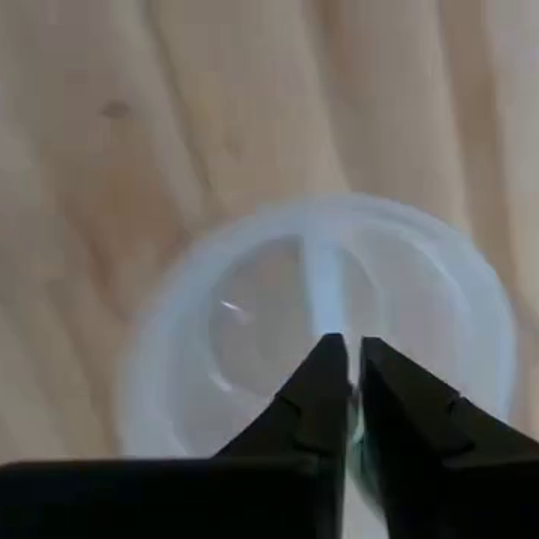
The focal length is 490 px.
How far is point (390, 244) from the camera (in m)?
0.179
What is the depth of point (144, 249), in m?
0.155
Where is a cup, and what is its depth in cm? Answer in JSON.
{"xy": [169, 330], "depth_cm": 16.7}
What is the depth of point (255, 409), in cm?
18.0
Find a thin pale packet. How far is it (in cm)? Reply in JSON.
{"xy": [324, 292], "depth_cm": 17.7}
